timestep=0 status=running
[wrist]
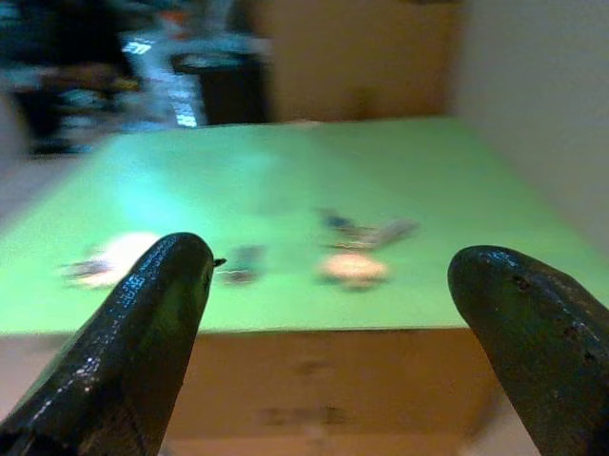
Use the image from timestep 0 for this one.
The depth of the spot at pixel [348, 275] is 30.9 cm.
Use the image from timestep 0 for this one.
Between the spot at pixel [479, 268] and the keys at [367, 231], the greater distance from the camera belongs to the keys at [367, 231].
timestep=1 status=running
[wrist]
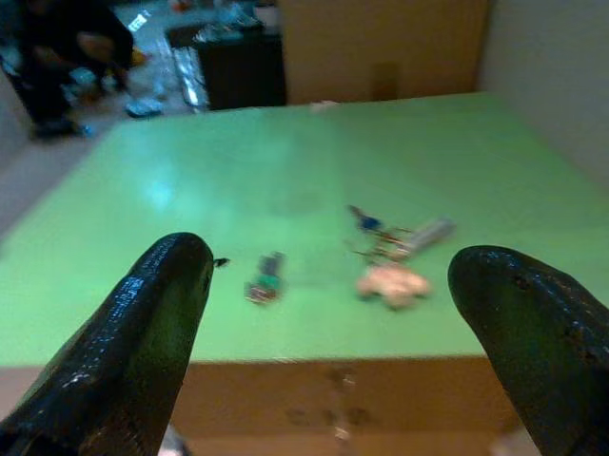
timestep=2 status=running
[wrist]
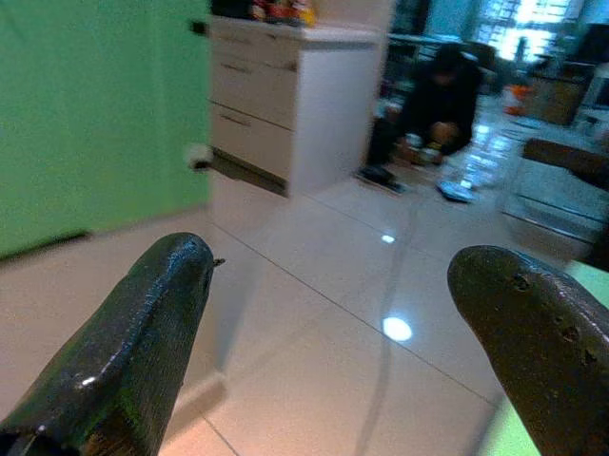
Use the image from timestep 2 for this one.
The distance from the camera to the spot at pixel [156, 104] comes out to 51.7 cm.
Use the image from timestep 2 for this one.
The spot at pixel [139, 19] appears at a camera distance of 46.2 cm.
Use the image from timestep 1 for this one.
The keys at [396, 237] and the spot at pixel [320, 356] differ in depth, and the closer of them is the spot at pixel [320, 356].
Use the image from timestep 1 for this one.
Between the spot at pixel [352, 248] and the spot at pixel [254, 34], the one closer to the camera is the spot at pixel [352, 248].
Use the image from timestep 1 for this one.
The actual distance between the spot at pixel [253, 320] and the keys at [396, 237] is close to 14.4 cm.
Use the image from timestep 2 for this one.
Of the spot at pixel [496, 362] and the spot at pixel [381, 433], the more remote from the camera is the spot at pixel [381, 433].
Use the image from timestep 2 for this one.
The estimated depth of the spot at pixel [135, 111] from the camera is 50.2 cm.
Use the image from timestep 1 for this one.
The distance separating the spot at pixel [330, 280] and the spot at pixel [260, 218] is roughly 11.3 cm.
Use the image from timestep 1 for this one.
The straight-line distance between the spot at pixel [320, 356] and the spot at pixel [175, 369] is 19.0 cm.
